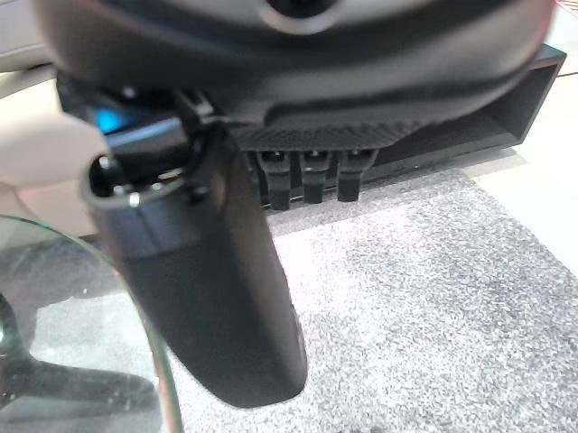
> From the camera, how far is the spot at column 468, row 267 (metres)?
0.469
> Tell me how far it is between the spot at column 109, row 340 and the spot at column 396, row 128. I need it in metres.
0.159
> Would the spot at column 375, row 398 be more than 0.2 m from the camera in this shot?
yep
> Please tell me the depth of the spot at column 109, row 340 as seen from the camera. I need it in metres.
0.137
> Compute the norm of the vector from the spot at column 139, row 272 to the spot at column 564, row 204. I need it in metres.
0.724
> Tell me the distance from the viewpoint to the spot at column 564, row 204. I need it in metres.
0.513
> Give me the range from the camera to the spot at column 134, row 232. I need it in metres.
0.055
